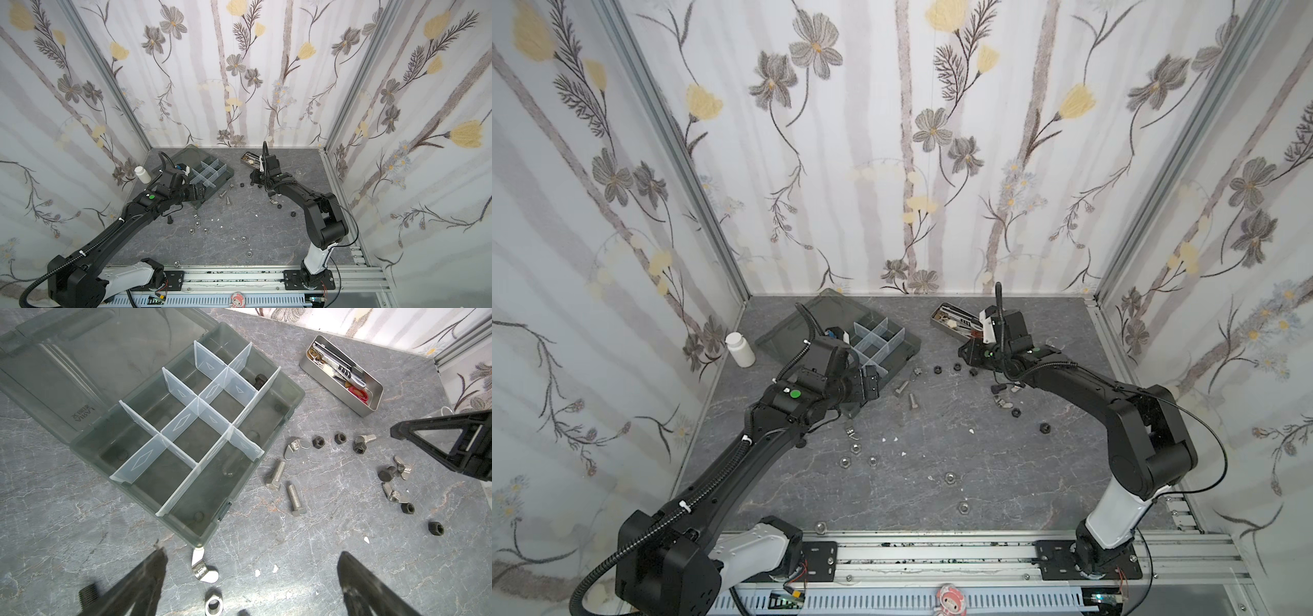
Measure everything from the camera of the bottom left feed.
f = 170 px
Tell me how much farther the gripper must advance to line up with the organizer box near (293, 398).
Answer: 29.0 cm
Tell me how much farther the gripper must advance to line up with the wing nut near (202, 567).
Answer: 8.6 cm
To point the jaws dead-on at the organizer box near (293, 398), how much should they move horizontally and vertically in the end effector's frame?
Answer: 8.6 cm right, then 3.7 cm up
